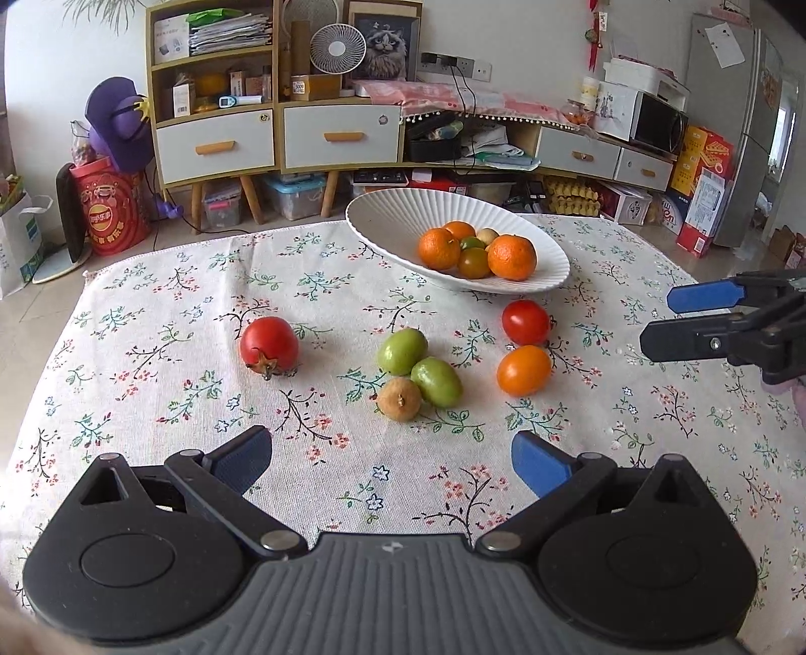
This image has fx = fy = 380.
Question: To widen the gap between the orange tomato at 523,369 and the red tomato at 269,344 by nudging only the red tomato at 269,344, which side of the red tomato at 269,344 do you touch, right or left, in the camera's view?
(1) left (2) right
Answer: (2)

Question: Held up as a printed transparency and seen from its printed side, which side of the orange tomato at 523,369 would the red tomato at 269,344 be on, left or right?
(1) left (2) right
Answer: (1)

